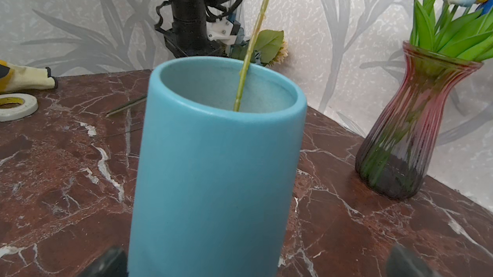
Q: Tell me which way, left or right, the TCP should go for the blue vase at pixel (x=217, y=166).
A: Left.
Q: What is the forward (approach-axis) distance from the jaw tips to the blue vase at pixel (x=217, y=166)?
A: Approximately 1.5 centimeters.
